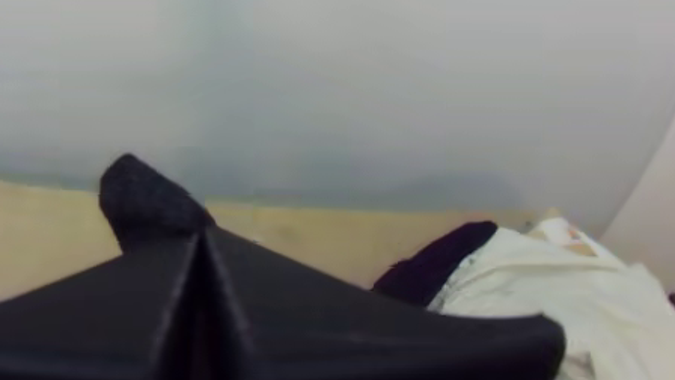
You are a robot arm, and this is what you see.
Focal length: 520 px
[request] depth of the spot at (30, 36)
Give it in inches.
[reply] The camera is 16 in from the spot at (30, 36).
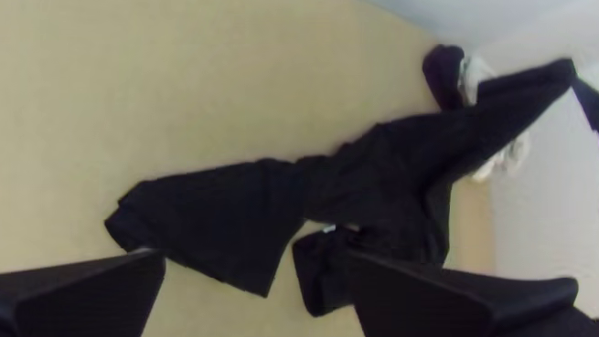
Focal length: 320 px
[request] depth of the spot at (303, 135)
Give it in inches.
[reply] The camera is 17 in from the spot at (303, 135).
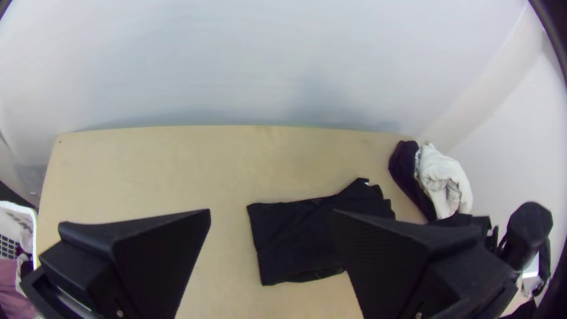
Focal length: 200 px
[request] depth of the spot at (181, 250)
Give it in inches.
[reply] The camera is 3 in from the spot at (181, 250).
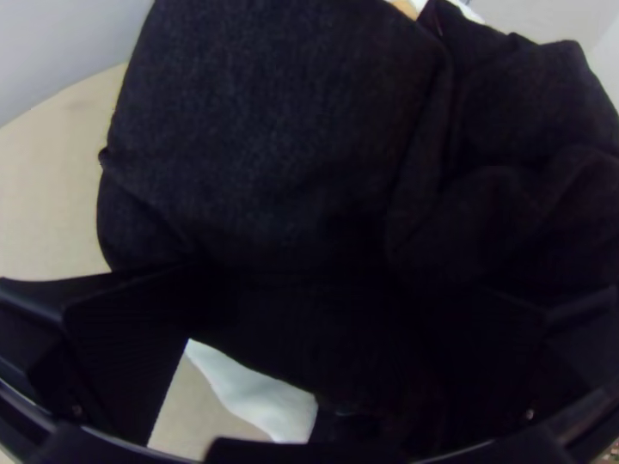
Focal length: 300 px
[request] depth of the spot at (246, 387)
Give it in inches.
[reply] The camera is 4 in from the spot at (246, 387).
